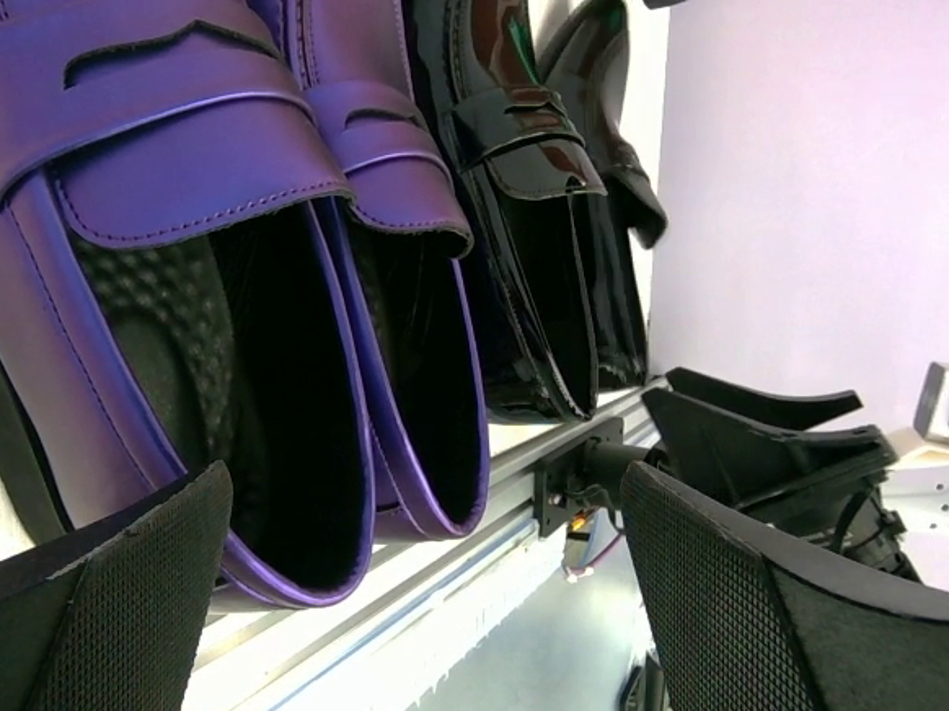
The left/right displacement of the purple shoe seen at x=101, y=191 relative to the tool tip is 2.9 inches to the left.
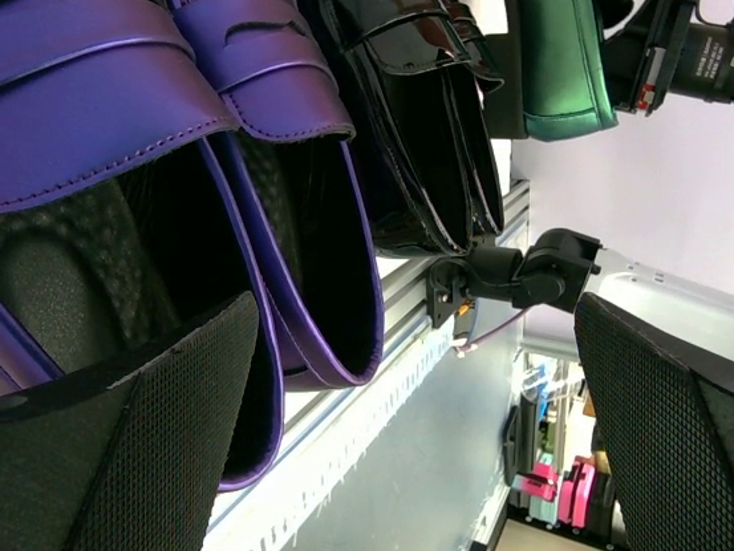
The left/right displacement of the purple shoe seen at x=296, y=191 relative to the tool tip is 2.5 inches to the left.
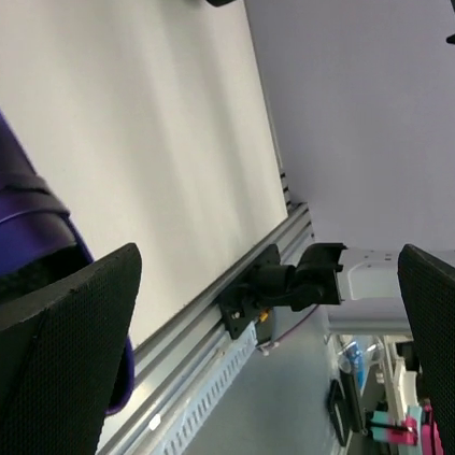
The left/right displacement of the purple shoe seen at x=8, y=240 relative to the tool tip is 5.5 inches to the left.
